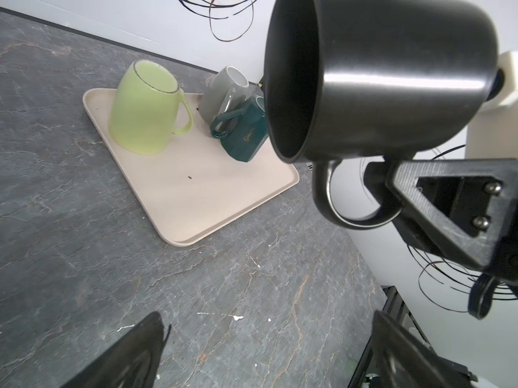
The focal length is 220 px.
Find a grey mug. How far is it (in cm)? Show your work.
Location: (222, 91)
Edge pixels: (199, 113), (244, 75)
Span in the image = sqrt((244 - 199)^2 + (113 - 75)^2) = 59 px
Real span: about 11.8 cm
Depth = focal length * real span / span in the image = 220 * 11.8 / 59 = 44.0 cm
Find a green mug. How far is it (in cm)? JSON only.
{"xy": [143, 110], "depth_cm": 28.5}
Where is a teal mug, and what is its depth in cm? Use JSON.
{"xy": [246, 134], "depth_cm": 42.4}
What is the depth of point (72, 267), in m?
0.23
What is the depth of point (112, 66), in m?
0.39
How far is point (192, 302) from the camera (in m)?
0.28
